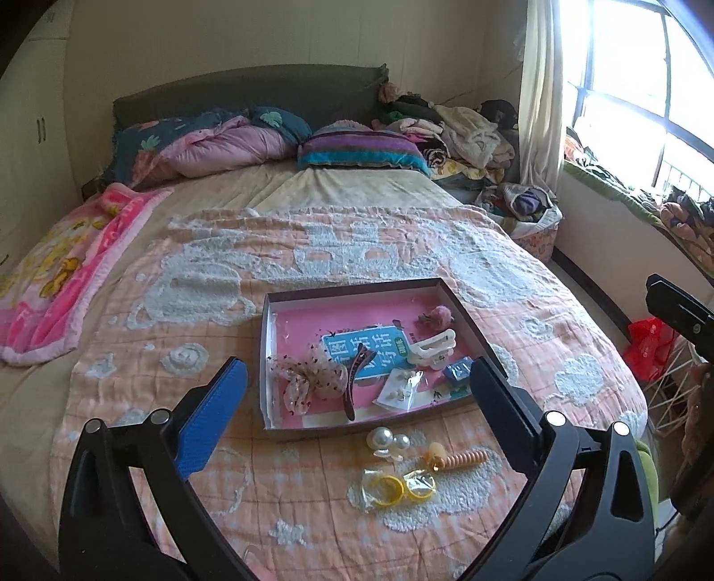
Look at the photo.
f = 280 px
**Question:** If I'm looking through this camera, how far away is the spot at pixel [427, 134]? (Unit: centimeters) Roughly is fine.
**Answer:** It's 148 centimeters away.

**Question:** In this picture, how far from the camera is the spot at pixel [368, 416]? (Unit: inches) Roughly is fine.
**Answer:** Maybe 12 inches.

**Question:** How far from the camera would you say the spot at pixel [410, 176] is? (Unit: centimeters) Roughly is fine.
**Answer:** The depth is 111 centimeters.

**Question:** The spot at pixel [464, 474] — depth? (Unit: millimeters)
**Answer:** Roughly 243 millimeters from the viewpoint.

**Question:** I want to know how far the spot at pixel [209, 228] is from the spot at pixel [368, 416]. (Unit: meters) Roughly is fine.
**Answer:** About 0.61 meters apart.

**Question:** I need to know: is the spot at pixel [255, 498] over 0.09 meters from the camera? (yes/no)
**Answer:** Yes.

